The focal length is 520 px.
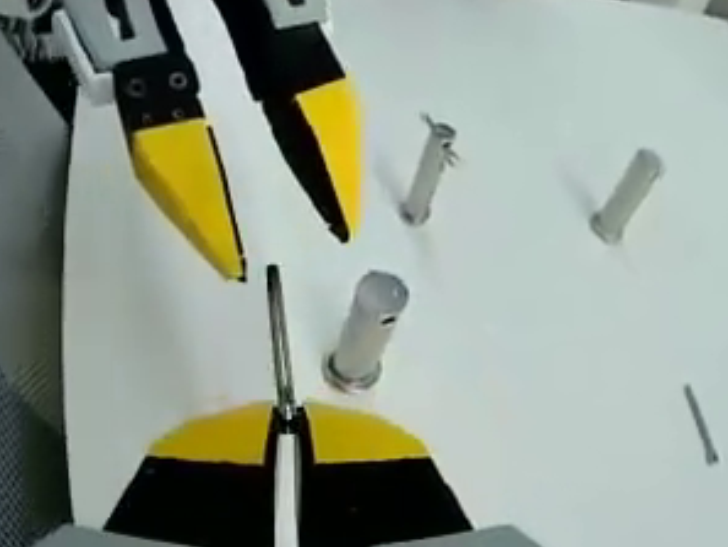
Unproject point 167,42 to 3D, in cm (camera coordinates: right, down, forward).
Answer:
(-5.4, -6.4, 12.7)

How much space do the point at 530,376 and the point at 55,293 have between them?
0.257 metres

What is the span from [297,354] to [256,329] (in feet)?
0.075

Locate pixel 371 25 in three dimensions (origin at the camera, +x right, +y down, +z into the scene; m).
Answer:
(0.013, -0.230, 0.451)

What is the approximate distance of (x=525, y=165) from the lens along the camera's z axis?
0.357 metres

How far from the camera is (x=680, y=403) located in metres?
0.256

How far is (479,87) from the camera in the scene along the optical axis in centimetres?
41.3

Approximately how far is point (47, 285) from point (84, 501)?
0.130 metres

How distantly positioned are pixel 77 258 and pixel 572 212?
307 mm

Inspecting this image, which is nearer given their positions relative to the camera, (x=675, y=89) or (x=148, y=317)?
(x=148, y=317)

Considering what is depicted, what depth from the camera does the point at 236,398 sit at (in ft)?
0.717

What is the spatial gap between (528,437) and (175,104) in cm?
20.9

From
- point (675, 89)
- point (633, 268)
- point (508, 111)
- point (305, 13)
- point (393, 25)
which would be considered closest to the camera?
point (305, 13)

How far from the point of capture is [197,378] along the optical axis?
22.0cm

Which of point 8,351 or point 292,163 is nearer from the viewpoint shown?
point 292,163

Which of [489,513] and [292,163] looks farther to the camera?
[489,513]

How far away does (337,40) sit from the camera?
421 mm

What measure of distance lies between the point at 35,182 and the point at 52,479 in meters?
0.172

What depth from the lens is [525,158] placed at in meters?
0.363

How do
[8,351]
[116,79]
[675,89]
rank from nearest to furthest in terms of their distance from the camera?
1. [116,79]
2. [8,351]
3. [675,89]

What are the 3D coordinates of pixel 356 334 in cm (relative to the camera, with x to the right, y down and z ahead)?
(-0.2, 2.4, 20.0)

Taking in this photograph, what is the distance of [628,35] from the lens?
586mm

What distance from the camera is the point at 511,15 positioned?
53.0 centimetres
